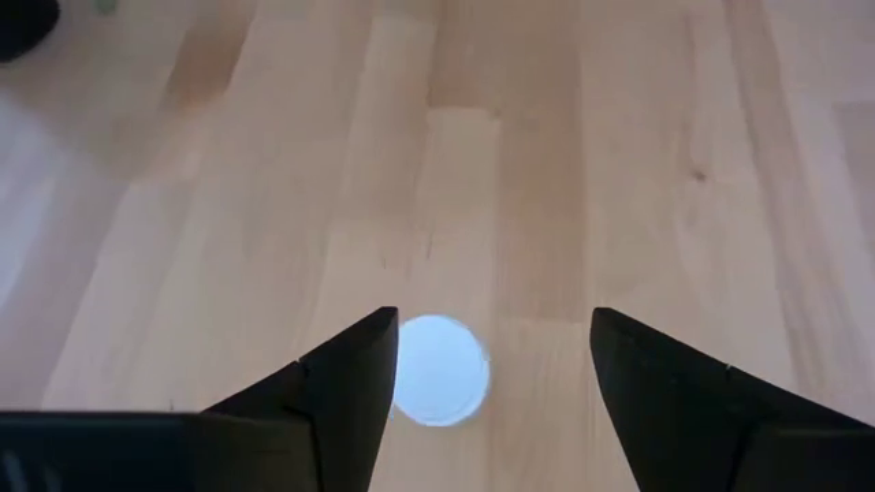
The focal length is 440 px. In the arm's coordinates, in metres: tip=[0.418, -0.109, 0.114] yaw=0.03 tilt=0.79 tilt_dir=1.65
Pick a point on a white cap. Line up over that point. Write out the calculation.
White cap: pixel (442, 375)
Spot straight below the gripper: (479, 362)
Error right in the image ≈ -0.013 m
Error up in the image ≈ -0.004 m
Image right, in the arm's axes = (cos(yaw), sin(yaw)) = (cos(0.03), sin(0.03)) = (1.000, 0.030)
Image up, in the arm's axes = (-sin(yaw), cos(yaw)) = (-0.030, 1.000)
Move = error right * image right + error up * image up = -0.013 * (1.000, 0.030) + (-0.004) * (-0.030, 1.000) = (-0.013, -0.004) m
New position = tip + move = (0.418, -0.109) + (-0.013, -0.004) = (0.405, -0.113) m
Length of the move = sqrt((-0.013)^2 + (-0.004)^2) = 0.014 m
Lined up to begin with (within 0.02 m)? 0.014 < 0.02, so yes
